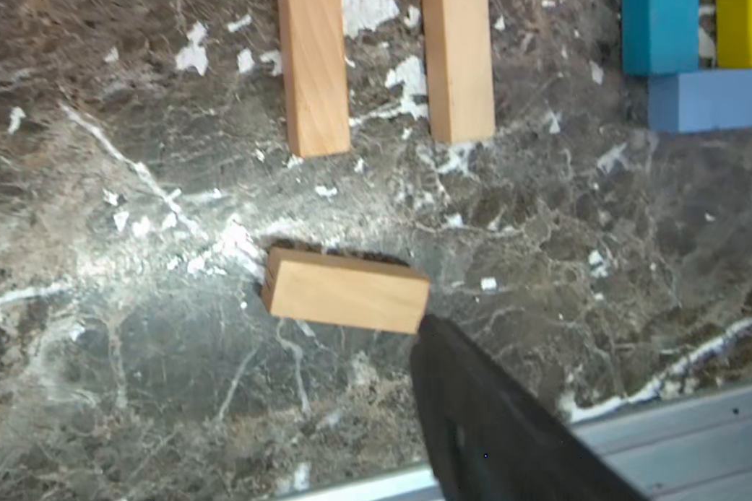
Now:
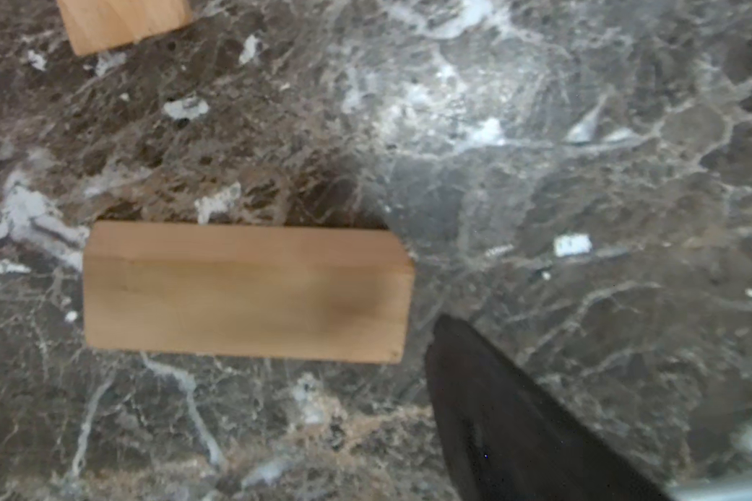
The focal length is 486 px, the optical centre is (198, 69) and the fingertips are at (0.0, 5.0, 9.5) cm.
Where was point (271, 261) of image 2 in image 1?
[370, 273]
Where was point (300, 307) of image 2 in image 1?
[379, 299]
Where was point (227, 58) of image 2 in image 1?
[349, 168]
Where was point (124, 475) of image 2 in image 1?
[249, 420]
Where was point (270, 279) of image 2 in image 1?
[368, 283]
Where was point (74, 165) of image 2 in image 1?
[265, 214]
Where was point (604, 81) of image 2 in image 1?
[502, 202]
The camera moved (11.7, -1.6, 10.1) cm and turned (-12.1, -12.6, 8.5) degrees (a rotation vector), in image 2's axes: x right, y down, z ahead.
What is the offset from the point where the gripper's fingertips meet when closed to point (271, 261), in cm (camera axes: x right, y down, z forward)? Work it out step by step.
Match in image 1: (370, 273)
Lens distortion: small
With the camera's turn undone = (370, 273) rotated by (12.1, 12.6, -8.5) degrees = (511, 140)
Disparity in x = 511 − 271 = 240 px
Pixels from centre = 511 − 198 = 313 px
Depth = (focal length × move right − pixels from centre × move ahead) / disparity = (486 × 11.7 − 313 × 10.1) / 240 = (5686.2 − 3161.3) / 240 = 2524.9 / 240 = 10.5 cm
Right of the camera ≈ 1.6 cm
Down from the camera ≈ 3.9 cm
Offset = (right, down, depth) − fingertips = (1.6, 3.9, 10.5) − (0.0, 5.0, 9.5) = (1.6, -1.1, 1.0) cm
If I closed now, would that point be between the fingertips? maybe
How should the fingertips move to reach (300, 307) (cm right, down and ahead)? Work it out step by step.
Match in image 1: (379, 299)
Lens distortion: small
With the camera's turn undone = (379, 299) rotated by (12.1, 12.6, -8.5) degrees = (522, 165)
Disparity in x = 522 − 300 = 222 px
Pixels from centre = 522 − 198 = 324 px
Depth = (focal length × move right − pixels from centre × move ahead) / disparity = (486 × 11.7 − 324 × 10.1) / 222 = (5686.2 − 3272.4) / 222 = 2413.8 / 222 = 10.9 cm
Right of the camera ≈ 2.3 cm
Down from the camera ≈ 5.0 cm
Offset = (right, down, depth) − fingertips = (2.3, 5.0, 10.9) − (0.0, 5.0, 9.5) = (2.3, 0.0, 1.4) cm
If I closed now, would that point be between the fingertips? maybe
